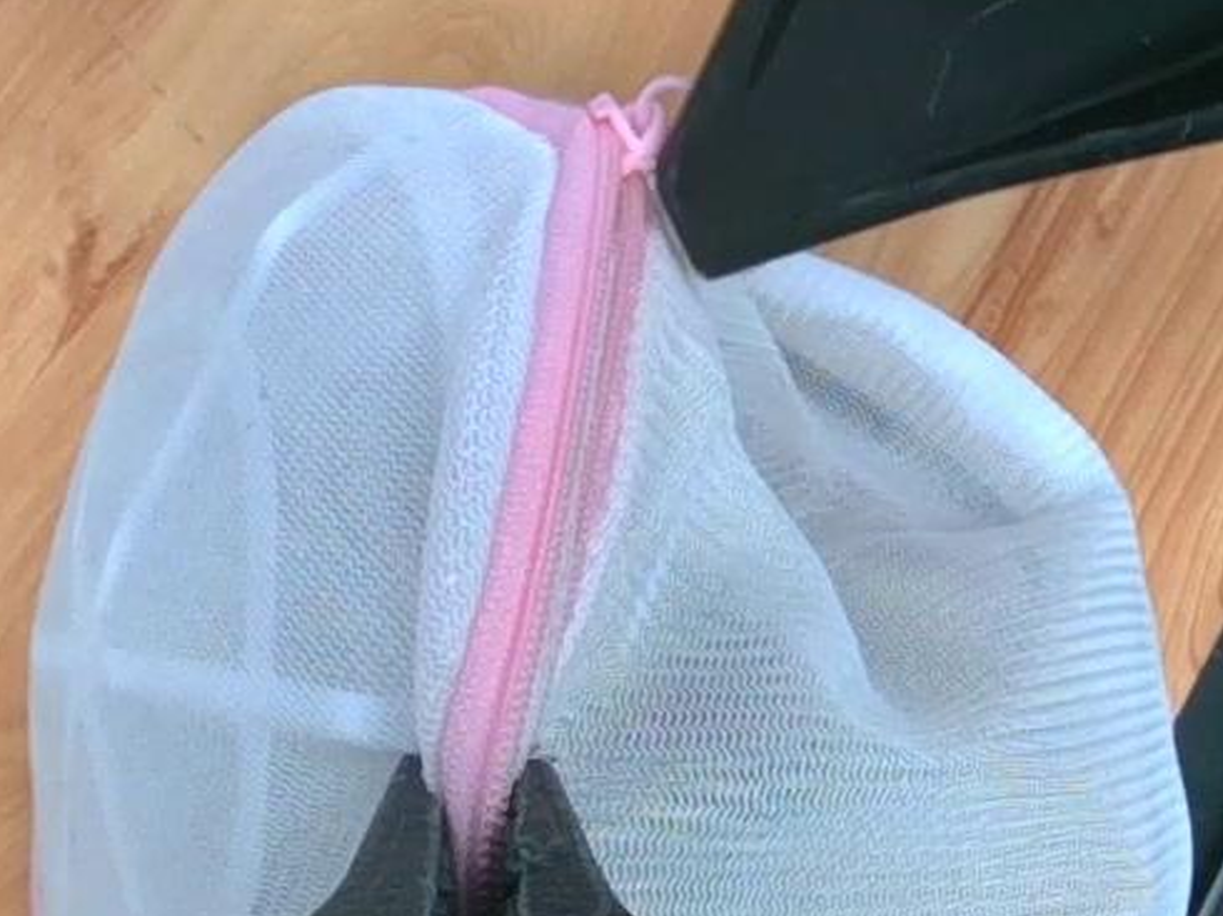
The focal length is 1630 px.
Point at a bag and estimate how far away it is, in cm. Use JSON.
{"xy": [527, 497], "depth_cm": 14.6}
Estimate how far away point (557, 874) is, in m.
0.115
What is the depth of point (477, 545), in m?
0.146
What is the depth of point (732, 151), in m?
0.153
